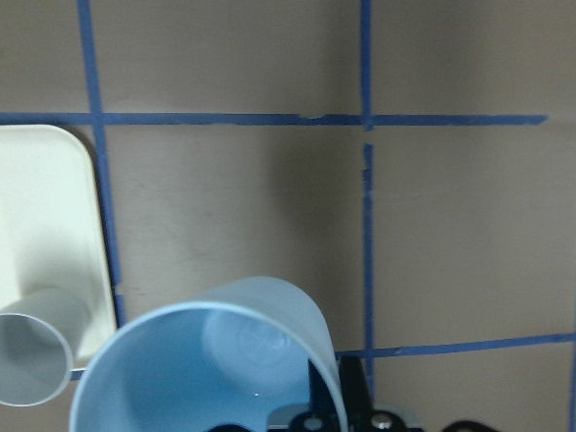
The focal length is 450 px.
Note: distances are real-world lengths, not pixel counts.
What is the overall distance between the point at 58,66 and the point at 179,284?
214mm

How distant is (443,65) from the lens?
1.388 ft

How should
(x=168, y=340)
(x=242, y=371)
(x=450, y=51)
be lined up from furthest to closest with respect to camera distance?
(x=450, y=51) → (x=242, y=371) → (x=168, y=340)

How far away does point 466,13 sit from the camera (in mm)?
417

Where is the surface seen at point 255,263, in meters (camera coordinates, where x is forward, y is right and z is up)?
(0.438, -0.031, -0.046)

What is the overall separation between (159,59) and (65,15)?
0.080 meters

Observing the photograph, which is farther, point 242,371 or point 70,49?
point 70,49

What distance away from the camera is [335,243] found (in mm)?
444

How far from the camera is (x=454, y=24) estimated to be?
0.417m

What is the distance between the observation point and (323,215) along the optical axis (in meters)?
0.437

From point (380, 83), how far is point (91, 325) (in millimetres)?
349

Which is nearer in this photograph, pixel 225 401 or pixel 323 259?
pixel 225 401

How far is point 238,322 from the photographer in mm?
222

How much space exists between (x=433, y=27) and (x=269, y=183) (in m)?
0.207

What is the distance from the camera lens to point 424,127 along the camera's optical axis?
1.417 ft

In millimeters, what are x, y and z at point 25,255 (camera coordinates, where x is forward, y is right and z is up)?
(408, -233, -35)

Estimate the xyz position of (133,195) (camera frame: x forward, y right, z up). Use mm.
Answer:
(412, -138, 18)

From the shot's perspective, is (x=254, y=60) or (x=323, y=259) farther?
(x=323, y=259)

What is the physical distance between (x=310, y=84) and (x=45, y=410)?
15.76 inches

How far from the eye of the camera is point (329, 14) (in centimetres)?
40.2

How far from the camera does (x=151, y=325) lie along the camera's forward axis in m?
0.180

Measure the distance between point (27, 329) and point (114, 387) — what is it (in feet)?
0.974

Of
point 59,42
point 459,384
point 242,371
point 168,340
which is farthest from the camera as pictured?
point 459,384
